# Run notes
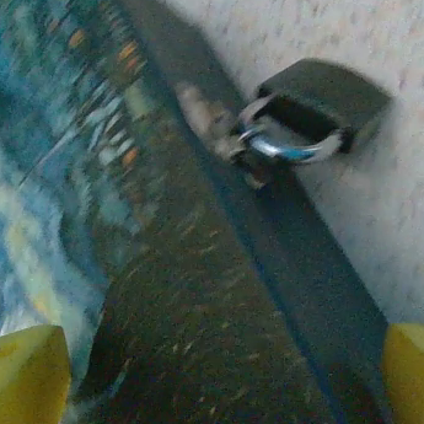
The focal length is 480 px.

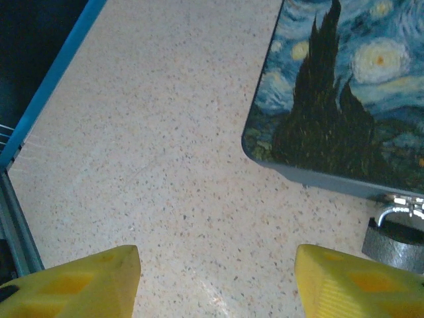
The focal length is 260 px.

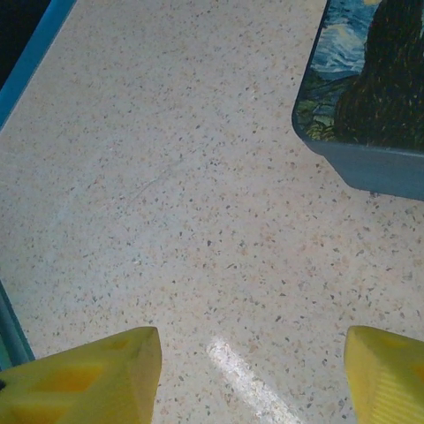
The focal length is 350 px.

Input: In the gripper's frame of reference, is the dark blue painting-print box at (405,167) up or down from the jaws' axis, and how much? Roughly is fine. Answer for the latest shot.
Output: 0.03 m up
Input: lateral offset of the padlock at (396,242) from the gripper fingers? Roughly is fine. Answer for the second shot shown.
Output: 0.10 m to the right
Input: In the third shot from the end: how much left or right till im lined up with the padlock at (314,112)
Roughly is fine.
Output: 0.02 m to the right
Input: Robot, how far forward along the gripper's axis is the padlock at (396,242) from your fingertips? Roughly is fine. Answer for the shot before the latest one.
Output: 0.04 m
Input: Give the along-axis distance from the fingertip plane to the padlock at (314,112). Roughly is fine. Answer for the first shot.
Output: 0.05 m
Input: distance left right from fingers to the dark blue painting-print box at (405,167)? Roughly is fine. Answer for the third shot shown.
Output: 0.06 m to the right
